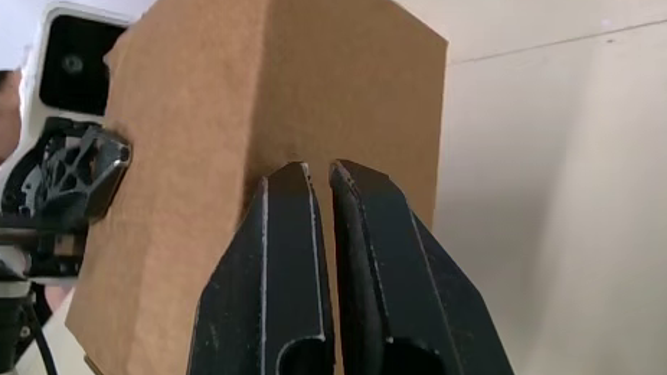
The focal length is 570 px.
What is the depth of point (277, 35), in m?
0.110
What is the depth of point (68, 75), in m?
0.225
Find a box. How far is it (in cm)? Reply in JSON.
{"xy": [260, 84], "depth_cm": 10.7}
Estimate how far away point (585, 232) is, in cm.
22.0
